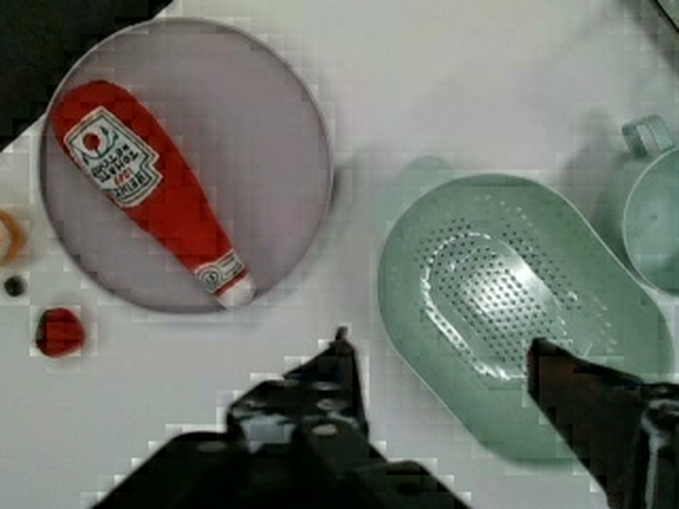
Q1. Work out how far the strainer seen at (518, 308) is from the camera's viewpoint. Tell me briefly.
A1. It's about 55 cm away.

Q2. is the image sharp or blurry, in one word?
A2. blurry

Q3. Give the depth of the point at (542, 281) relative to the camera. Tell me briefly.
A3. It's about 54 cm away.

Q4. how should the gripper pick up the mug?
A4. grip it gently by the handle or rim and keep it upright.

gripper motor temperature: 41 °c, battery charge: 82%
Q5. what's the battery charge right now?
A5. 82%

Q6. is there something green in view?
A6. yes, there's a green basket with small holes in it.

